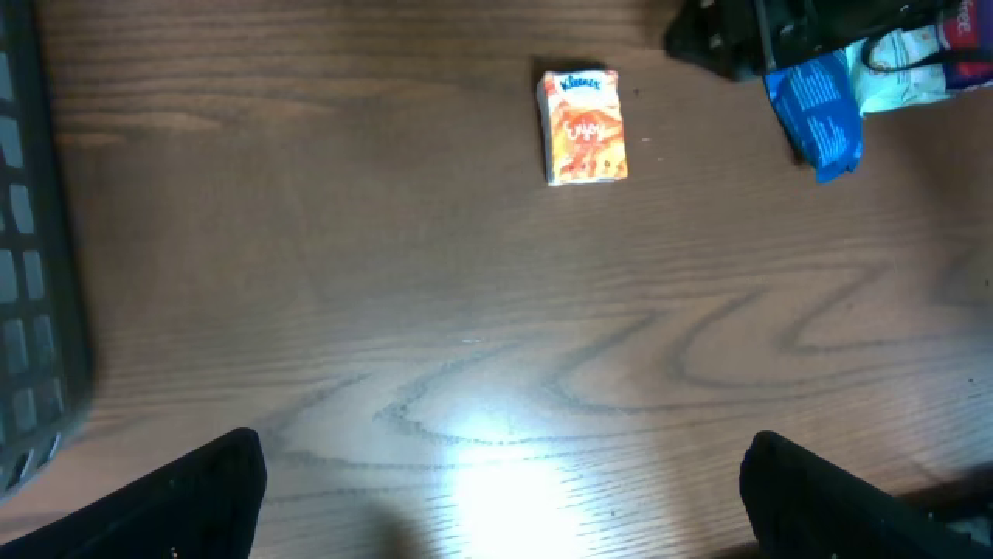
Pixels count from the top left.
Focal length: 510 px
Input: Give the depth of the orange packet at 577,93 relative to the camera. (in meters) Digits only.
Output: 0.338
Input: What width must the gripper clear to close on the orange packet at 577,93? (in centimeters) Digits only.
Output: 5.3
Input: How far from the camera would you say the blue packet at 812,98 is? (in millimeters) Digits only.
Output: 370
